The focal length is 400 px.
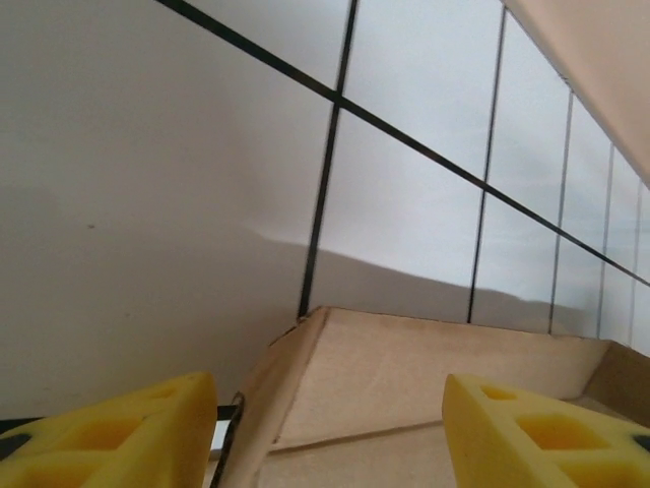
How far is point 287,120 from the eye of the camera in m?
0.120

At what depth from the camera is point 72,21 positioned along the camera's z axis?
8.4 centimetres

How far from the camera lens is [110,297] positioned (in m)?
0.089

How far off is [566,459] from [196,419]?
0.066 meters

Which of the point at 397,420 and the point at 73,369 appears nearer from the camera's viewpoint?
the point at 73,369

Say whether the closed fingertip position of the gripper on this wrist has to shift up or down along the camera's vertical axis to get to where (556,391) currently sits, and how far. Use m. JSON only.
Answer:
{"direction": "down", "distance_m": 0.053}

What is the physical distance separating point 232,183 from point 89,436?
2.58 inches

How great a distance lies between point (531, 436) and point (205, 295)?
78 mm

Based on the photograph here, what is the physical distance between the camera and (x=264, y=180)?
0.377ft

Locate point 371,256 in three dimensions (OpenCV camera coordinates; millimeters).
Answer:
(17, 4, 144)

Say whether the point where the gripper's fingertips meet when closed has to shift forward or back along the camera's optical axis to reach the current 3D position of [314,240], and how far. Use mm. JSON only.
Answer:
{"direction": "forward", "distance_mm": 33}

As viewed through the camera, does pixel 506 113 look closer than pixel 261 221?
No

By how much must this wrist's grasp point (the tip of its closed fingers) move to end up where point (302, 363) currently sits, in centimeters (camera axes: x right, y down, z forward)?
(-0.7, -0.4, 1.1)

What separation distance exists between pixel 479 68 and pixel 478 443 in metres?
0.175

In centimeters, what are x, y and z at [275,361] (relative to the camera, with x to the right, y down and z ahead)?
(-1.3, 3.1, 10.9)

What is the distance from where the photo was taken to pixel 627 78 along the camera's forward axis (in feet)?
0.989

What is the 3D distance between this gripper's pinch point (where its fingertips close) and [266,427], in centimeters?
2.0

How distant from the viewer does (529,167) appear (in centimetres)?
22.9

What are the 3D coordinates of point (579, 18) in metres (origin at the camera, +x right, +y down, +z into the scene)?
(0.161, -0.143, 0.251)

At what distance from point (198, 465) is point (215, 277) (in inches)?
1.72

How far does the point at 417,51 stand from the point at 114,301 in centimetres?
14.3

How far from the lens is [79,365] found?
8.6 cm

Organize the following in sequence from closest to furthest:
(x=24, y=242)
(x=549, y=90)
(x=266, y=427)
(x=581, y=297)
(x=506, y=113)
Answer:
(x=24, y=242) < (x=266, y=427) < (x=506, y=113) < (x=549, y=90) < (x=581, y=297)

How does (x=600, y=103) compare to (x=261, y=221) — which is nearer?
(x=261, y=221)

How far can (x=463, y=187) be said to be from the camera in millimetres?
183

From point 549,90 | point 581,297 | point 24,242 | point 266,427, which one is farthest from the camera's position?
point 581,297

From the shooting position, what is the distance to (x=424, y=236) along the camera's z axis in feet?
0.539
